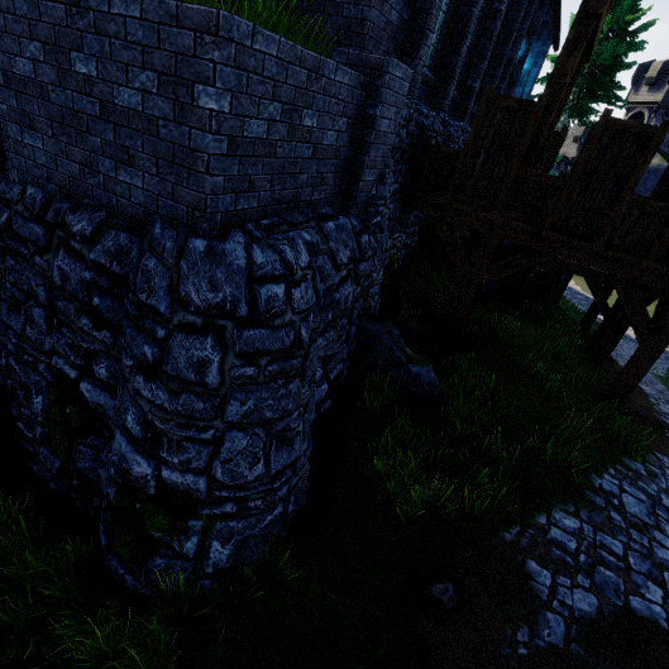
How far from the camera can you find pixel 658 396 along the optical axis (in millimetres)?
12086

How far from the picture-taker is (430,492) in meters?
5.84

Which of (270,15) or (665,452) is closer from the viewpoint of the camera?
(270,15)

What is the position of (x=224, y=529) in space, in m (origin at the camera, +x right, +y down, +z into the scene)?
(-1.32, 2.32, 4.64)

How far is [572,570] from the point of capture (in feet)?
17.5

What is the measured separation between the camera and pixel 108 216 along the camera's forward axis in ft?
16.1

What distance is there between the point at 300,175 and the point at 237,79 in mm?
1715

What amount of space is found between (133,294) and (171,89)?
2.08m

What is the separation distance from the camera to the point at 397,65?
20.5 ft

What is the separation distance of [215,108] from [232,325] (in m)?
2.05

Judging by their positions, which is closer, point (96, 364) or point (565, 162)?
point (96, 364)

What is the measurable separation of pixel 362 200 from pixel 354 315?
198cm

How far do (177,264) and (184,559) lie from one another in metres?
3.45

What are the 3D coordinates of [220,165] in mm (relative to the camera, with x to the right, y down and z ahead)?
(-1167, -1705, 4134)

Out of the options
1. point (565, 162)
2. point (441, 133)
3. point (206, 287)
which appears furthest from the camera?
point (565, 162)

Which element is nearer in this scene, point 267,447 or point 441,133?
point 267,447

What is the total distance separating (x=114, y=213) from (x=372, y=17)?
222 inches

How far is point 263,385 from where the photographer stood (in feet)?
14.6

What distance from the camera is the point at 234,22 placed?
143 inches

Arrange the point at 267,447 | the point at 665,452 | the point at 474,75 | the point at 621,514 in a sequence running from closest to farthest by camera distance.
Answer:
the point at 267,447, the point at 621,514, the point at 665,452, the point at 474,75

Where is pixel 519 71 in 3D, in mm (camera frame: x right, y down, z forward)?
(8312, -11921, 19416)

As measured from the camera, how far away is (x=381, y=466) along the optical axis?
20.4 ft

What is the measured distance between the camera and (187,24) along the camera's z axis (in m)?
3.62
